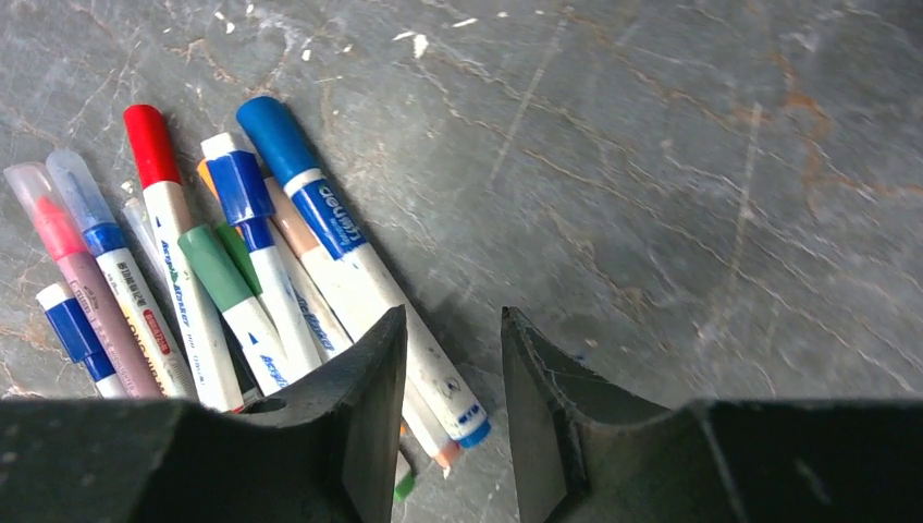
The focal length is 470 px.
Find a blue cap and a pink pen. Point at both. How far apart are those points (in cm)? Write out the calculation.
Blue cap: pixel (267, 122), depth: about 16.1 cm
Pink pen: pixel (27, 174), depth: about 17.7 cm
Offset across the image: about 9.8 cm
Depth offset = 17.7 - 16.1 = 1.6 cm
Distance = sqrt(offset across the image^2 + depth offset^2) = sqrt(9.8^2 + 1.6^2) = 9.9 cm
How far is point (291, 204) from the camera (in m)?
0.168
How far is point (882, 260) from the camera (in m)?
0.155
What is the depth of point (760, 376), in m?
0.164
